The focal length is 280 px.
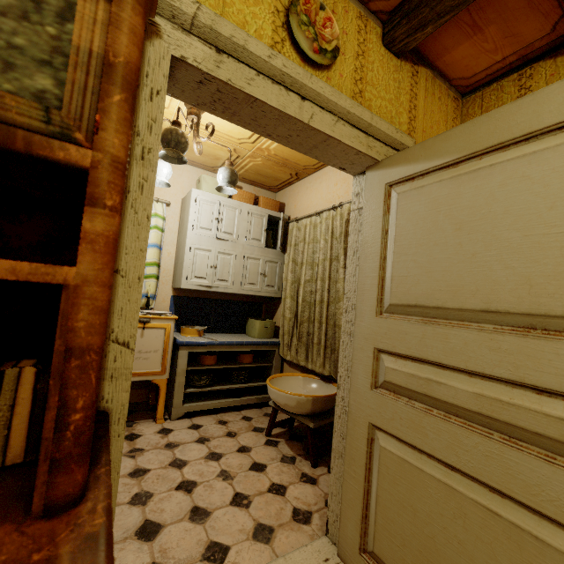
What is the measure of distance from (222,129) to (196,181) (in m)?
0.90

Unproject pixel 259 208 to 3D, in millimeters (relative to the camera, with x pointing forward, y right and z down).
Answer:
(3582, -285, -935)

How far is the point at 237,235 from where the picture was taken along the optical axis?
3414mm

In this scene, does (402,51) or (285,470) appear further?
(285,470)

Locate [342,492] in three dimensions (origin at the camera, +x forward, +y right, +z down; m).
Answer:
(1.49, 0.32, 1.11)

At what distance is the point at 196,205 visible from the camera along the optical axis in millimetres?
3156

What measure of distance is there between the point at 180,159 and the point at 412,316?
76.0 inches

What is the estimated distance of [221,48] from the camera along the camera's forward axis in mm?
1040

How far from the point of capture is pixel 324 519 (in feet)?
5.74

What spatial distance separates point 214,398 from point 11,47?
328cm

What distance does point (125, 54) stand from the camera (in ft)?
1.66

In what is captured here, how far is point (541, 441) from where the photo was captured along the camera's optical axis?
869 millimetres

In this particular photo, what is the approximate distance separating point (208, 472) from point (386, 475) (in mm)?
1415

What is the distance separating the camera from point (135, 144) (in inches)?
35.1

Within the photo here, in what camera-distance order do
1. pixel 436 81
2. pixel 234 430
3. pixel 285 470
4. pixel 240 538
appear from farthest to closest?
pixel 234 430, pixel 285 470, pixel 436 81, pixel 240 538

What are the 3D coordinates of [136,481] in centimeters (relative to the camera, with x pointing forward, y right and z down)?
(193, -100, 137)

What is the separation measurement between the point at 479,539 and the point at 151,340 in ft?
8.76

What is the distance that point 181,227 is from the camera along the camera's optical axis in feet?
11.0

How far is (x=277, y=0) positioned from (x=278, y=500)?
275cm

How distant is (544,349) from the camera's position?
879 millimetres

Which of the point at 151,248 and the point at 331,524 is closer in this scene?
the point at 331,524

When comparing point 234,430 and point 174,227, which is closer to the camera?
point 234,430

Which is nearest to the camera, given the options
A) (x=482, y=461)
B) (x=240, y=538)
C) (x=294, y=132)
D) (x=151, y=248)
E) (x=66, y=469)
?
(x=66, y=469)
